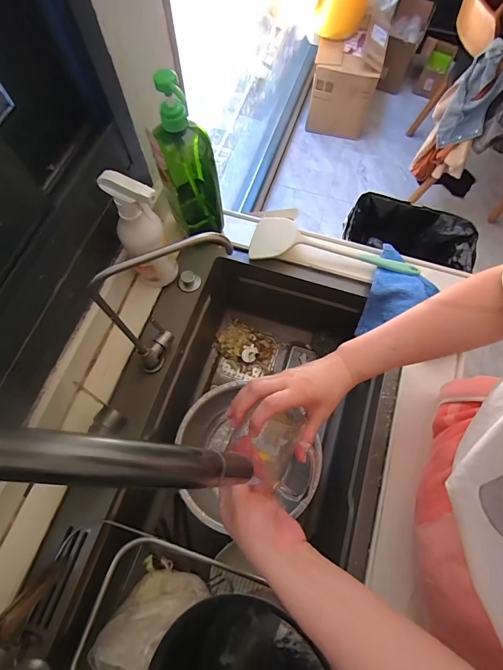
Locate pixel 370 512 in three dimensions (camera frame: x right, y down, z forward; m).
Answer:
(0.176, 0.262, 0.515)

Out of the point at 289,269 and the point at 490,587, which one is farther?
the point at 289,269

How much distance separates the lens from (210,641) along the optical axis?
52.2 centimetres

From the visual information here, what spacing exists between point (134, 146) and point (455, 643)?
0.738 m

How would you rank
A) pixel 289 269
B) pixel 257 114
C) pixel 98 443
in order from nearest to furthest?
pixel 98 443, pixel 289 269, pixel 257 114

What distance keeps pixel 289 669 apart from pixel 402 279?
59.7 centimetres

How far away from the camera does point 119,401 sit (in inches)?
22.27

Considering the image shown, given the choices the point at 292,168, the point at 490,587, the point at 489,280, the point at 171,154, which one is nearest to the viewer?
the point at 490,587

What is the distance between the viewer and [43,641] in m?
0.456

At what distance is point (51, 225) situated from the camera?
49.2cm

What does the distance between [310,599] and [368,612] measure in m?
0.051

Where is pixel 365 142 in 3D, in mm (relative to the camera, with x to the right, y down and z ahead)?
(581, -979, 1778)

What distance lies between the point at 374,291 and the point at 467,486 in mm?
380

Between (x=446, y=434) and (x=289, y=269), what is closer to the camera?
(x=446, y=434)

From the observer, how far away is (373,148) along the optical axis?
5.776 ft

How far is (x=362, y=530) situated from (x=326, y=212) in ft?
4.634

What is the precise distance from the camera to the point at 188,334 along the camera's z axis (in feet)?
2.552

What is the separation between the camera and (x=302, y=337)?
82.4 centimetres

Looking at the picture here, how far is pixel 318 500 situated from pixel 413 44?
7.301 ft

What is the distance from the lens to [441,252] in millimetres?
835

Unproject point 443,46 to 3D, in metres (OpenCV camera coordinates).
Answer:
(1.032, -1.545, 1.873)

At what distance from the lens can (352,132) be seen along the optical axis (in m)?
1.788

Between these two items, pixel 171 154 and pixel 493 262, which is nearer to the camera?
pixel 171 154
